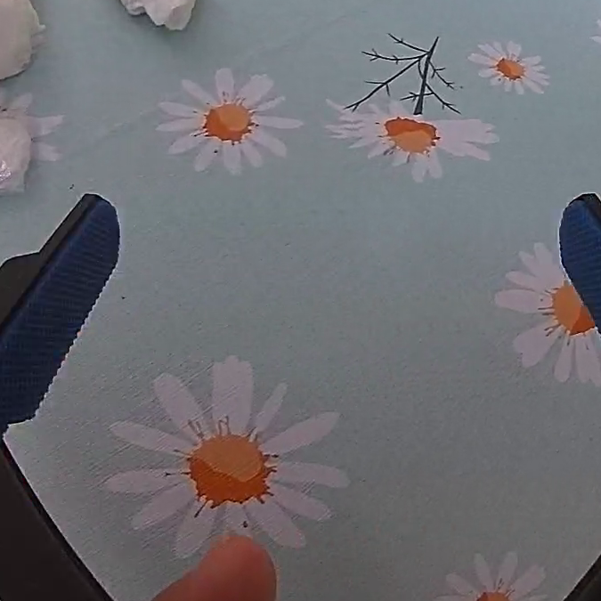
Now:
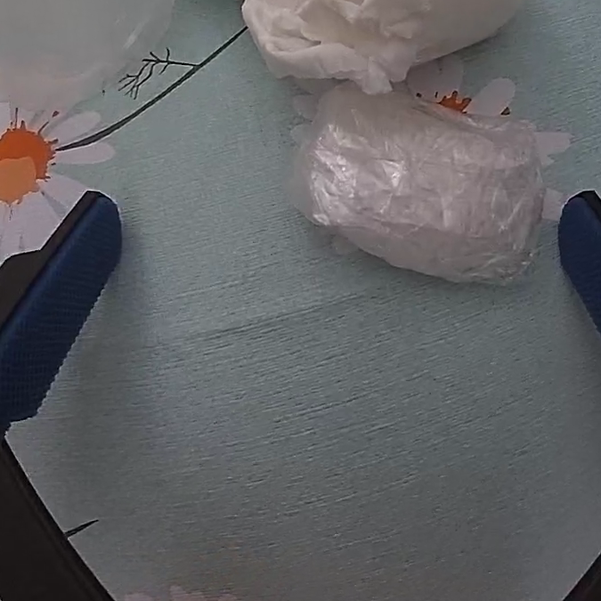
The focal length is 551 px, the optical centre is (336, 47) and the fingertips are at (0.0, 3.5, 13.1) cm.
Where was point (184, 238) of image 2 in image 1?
out of view
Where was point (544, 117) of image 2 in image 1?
[49, 109]
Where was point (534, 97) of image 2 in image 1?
[45, 99]
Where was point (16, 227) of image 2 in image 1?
out of view
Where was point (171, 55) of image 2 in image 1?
out of view
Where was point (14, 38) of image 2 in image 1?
out of view
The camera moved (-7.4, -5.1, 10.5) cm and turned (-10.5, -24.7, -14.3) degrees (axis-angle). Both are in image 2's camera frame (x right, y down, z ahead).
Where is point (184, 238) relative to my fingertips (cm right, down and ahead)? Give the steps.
In image 1: out of view, so can't triangulate
Depth ≈ 11.4 cm
Right of the camera ≈ -3.4 cm
Down from the camera ≈ 4.3 cm
Offset = (right, down, depth) − fingertips = (-3.4, 4.3, 11.4) − (0.0, 3.5, 13.1) = (-3.4, 0.8, -1.7) cm
Would the fingertips close on that exact spot? maybe
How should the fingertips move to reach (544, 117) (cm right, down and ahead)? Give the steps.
In image 1: (49, 109)
Lens distortion: too large to triangulate
Depth ≈ 13.1 cm
Right of the camera ≈ 5.2 cm
Down from the camera ≈ 1.8 cm
Offset = (right, down, depth) − fingertips = (5.2, 1.8, 13.1) − (0.0, 3.5, 13.1) = (5.2, -1.7, 0.0) cm
Would the fingertips close on that exact spot? no
